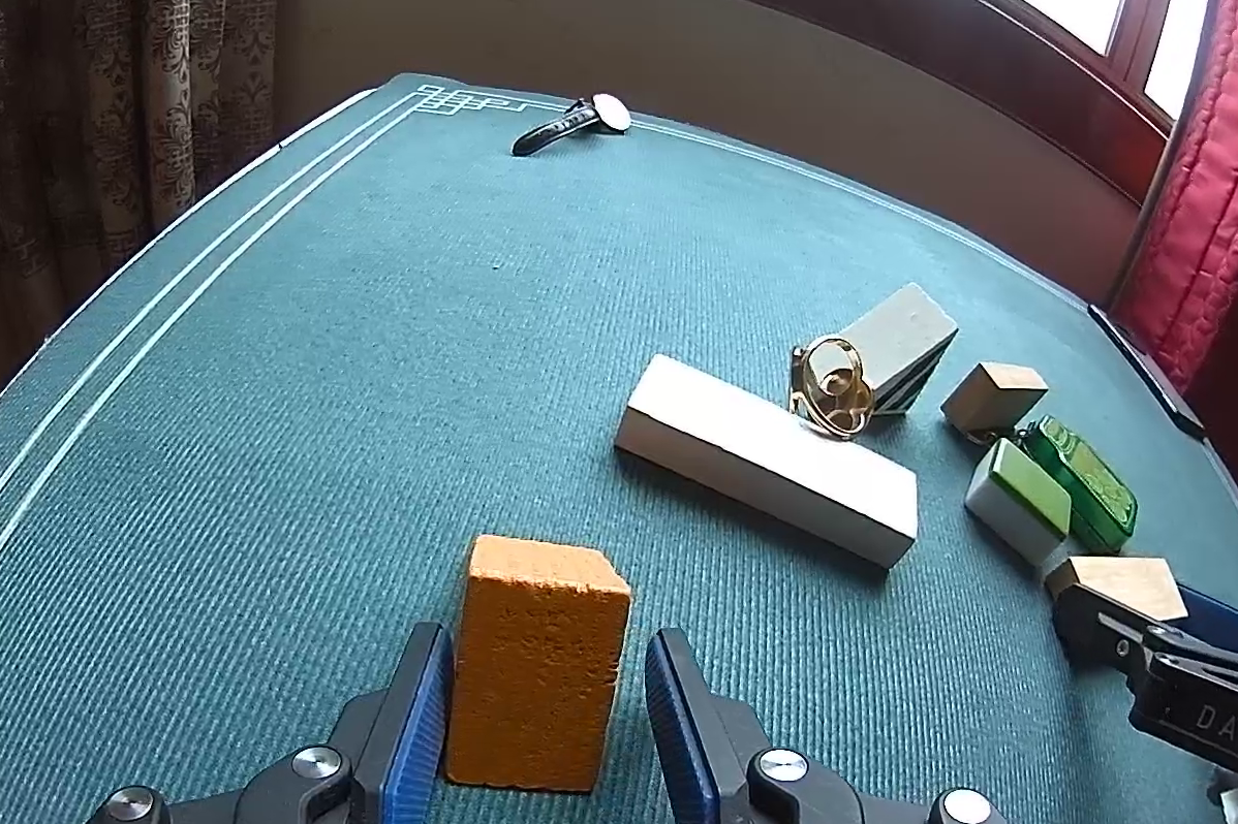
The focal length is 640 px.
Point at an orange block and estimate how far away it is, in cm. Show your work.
Location: (538, 666)
Edges: (454, 656), (617, 679)
Size in pixels = sqrt((617 - 454)^2 + (679 - 656)^2) = 165 px
Physical size: about 2.9 cm
Distance = focal length * physical size / size in pixels = 640 * 2.9 / 165 = 11.2 cm
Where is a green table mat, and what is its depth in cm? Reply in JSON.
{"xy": [234, 418], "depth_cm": 16.2}
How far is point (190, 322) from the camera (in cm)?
18.8
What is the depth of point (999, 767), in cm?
12.4
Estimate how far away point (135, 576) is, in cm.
12.5
